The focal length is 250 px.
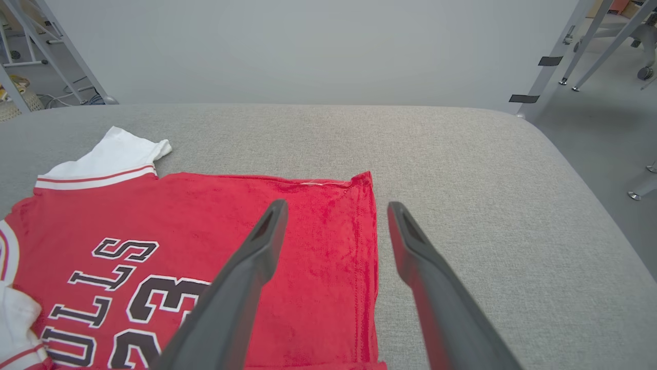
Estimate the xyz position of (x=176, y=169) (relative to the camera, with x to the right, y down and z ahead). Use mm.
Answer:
(-203, -19, 336)

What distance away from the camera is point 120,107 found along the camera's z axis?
1.557ft

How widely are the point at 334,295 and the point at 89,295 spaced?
236mm

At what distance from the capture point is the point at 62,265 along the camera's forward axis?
250 millimetres

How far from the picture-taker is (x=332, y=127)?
1.308 ft

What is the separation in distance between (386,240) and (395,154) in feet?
0.450

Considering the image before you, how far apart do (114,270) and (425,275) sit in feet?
0.996

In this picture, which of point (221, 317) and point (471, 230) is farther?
point (471, 230)

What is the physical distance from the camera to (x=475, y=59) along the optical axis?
0.557m

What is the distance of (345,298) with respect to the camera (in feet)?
0.735

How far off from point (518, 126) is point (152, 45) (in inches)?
32.87

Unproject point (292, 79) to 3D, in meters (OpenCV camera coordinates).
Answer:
(-0.089, -0.270, 0.648)

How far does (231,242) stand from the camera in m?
0.260

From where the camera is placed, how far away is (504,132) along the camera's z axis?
1.304 feet

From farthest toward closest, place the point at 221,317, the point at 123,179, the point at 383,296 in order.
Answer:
the point at 123,179 > the point at 383,296 > the point at 221,317

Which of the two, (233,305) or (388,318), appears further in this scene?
(388,318)

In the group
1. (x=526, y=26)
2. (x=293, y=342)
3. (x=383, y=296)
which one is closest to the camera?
(x=293, y=342)

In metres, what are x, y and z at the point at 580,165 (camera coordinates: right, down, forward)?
(1.005, -0.072, 0.958)

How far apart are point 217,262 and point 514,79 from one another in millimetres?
717

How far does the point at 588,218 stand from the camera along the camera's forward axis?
0.285 m

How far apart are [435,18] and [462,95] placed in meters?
0.205

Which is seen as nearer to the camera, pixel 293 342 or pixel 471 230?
pixel 293 342

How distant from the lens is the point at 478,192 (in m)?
0.304
